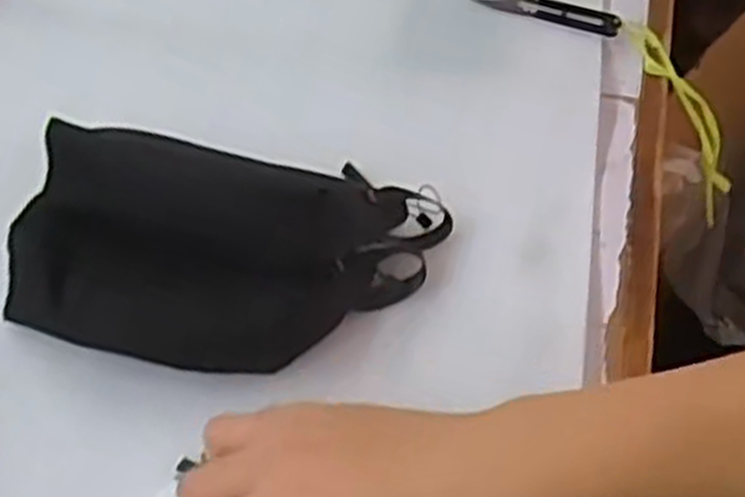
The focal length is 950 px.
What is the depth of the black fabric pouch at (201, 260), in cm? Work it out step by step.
Endpoints: (11, 223), (420, 288)
Actual size ~ 21.7 cm
Size in pixels = sqrt((420 - 11)**2 + (288 - 223)**2) = 414 px
Distance from the camera = focal length * actual size / size in pixels = 950 * 21.7 / 414 = 49.8 cm
